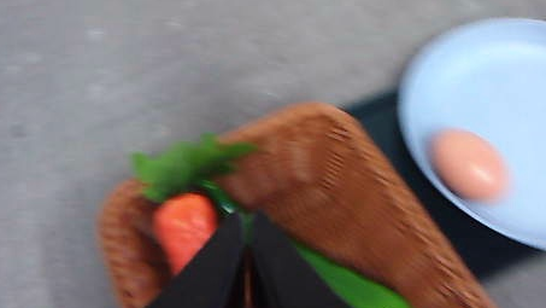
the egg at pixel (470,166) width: 4.4 cm
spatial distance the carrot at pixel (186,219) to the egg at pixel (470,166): 21.0 cm
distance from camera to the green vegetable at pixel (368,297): 34.9 cm
